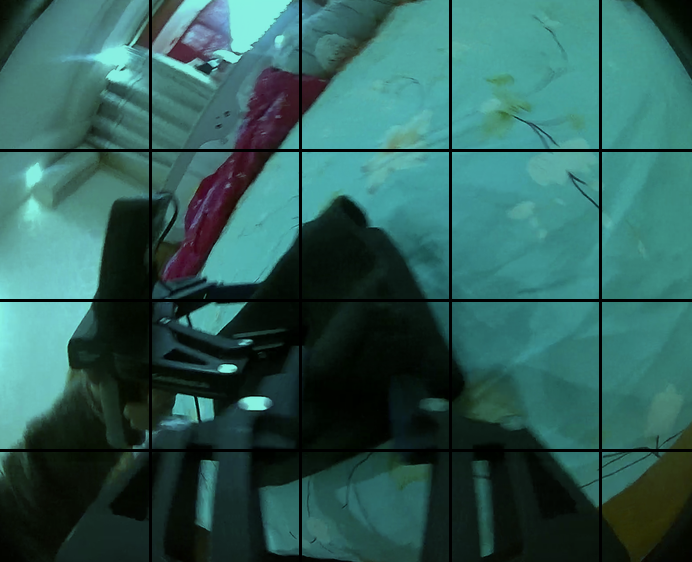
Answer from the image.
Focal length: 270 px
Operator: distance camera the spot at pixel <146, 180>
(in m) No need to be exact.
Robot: 1.90
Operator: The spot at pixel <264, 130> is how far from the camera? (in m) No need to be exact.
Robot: 0.80
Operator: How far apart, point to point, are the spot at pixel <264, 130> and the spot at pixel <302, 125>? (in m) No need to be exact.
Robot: 0.22
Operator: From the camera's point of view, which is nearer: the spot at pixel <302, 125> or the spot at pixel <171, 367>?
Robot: spot at pixel <171, 367>
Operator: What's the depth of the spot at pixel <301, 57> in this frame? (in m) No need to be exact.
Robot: 0.72
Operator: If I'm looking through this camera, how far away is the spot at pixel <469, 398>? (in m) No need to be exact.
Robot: 0.11
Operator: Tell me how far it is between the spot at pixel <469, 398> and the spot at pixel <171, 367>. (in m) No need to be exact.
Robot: 0.16
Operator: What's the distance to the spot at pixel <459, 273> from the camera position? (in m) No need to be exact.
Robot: 0.14
